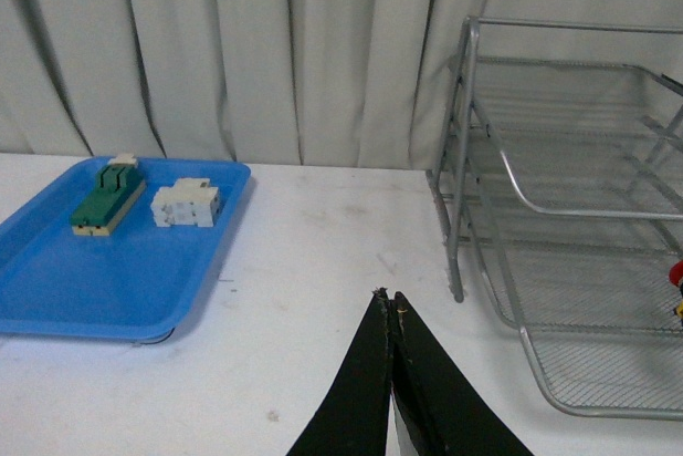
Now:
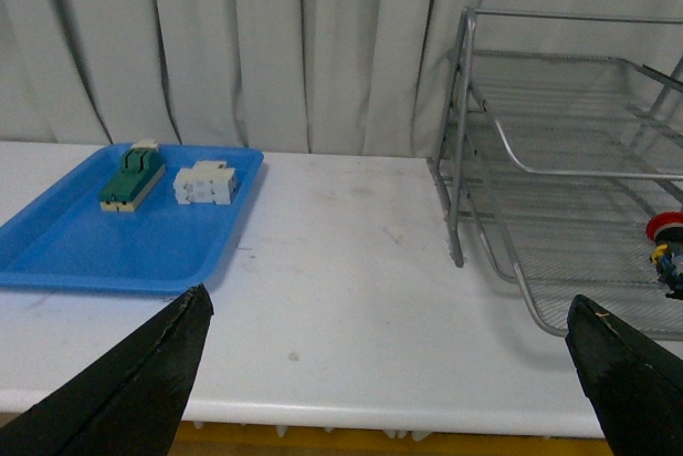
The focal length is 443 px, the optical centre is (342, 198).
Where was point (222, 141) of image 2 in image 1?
[208, 152]
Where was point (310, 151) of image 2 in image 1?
[301, 162]
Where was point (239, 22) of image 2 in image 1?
[221, 28]
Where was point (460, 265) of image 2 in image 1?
[460, 300]
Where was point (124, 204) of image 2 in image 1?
[98, 228]
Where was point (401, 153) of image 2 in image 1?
[399, 165]
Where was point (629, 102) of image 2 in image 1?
[646, 115]
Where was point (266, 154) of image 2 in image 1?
[255, 167]
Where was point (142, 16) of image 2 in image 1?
[116, 21]
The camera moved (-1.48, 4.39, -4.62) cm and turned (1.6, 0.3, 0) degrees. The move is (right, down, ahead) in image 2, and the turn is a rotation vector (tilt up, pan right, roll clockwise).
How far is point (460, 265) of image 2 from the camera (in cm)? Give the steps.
Same point in image 1: (460, 300)
Lens distortion: small
Corrected for the turn = (460, 300) rotated by (-1.6, -0.3, 0) degrees = (458, 313)
Parallax in y = 313 - 265 = 48 px
Pixels from centre = 313 - 198 = 115 px
Depth = (focal length * move down - pixels from centre * move ahead) / parallax = (443 * 4.39 - 115 * (-4.62)) / 48 = (1944.77 - (-531.3)) / 48 = 2476.07 / 48 = 51.6 cm
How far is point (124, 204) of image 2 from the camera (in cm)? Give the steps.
Same point in image 1: (98, 228)
Lens distortion: small
Corrected for the turn = (98, 228) rotated by (-1.6, -0.3, 0) degrees = (94, 241)
Parallax in y = 241 - 204 = 37 px
Pixels from centre = 241 - 198 = 43 px
Depth = (focal length * move down - pixels from centre * move ahead) / parallax = (443 * 4.39 - 43 * (-4.62)) / 37 = (1944.77 - (-198.66)) / 37 = 2143.43 / 37 = 57.9 cm
